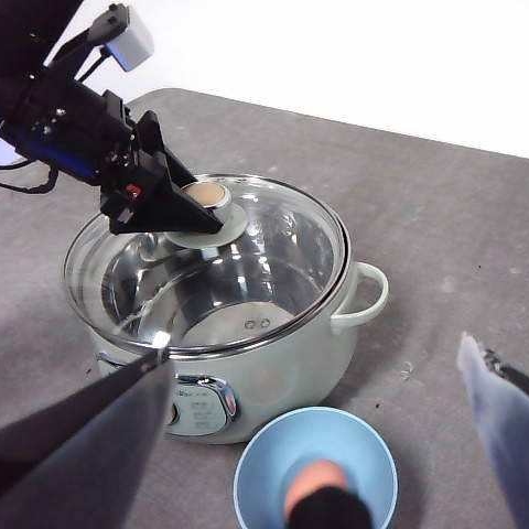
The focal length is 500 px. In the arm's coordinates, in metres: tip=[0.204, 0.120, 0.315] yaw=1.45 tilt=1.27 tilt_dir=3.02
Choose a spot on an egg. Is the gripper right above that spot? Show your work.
Egg: pixel (310, 478)
Spot straight below the gripper: below the picture
Offset right in the picture ≈ -0.007 m
Offset up in the picture ≈ 0.109 m
Picture right, in the arm's axes = (cos(yaw), sin(yaw)) = (cos(1.45), sin(1.45)) = (0.121, 0.993)
Picture up, in the arm's axes = (-sin(yaw), cos(yaw)) = (-0.993, 0.121)
Move = offset right × picture right + offset up × picture up = -0.007 × (0.121, 0.993) + 0.109 × (-0.993, 0.121) = (-0.109, 0.006) m
New position = tip + move = (0.204, 0.120) + (-0.109, 0.006) = (0.095, 0.126) m
Length of the move = √((-0.109)² + 0.006²) = 0.109 m
Lined up (within 0.02 m)? 0.109 ≥ 0.02, so no
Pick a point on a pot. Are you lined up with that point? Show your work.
Pot: pixel (290, 363)
Spot straight below the gripper: below the picture
Offset right in the picture ≈ -0.023 m
Offset up in the picture ≈ 0.165 m
Picture right, in the arm's axes = (cos(yaw), sin(yaw)) = (cos(1.45), sin(1.45)) = (0.121, 0.993)
Picture up, in the arm's axes = (-sin(yaw), cos(yaw)) = (-0.993, 0.121)
Move = offset right × picture right + offset up × picture up = -0.023 × (0.121, 0.993) + 0.165 × (-0.993, 0.121) = (-0.167, -0.003) m
New position = tip + move = (0.204, 0.120) + (-0.167, -0.003) = (0.037, 0.117) m
Length of the move = √((-0.167)² + (-0.003)²) = 0.167 m
Lined up (within 0.02 m)? 0.167 ≥ 0.02, so no
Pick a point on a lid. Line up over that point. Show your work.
Lid: pixel (279, 247)
Spot straight below the gripper: below the picture
Offset right in the picture ≈ -0.042 m
Offset up in the picture ≈ 0.322 m
Picture right, in the arm's axes = (cos(yaw), sin(yaw)) = (cos(1.45), sin(1.45)) = (0.121, 0.993)
Picture up, in the arm's axes = (-sin(yaw), cos(yaw)) = (-0.993, 0.121)
Move = offset right × picture right + offset up × picture up = -0.042 × (0.121, 0.993) + 0.322 × (-0.993, 0.121) = (-0.325, -0.003) m
New position = tip + move = (0.204, 0.120) + (-0.325, -0.003) = (-0.121, 0.117) m
Length of the move = √((-0.325)² + (-0.003)²) = 0.325 m
Lined up already (within 0.02 m)? 0.325 ≥ 0.02, so no
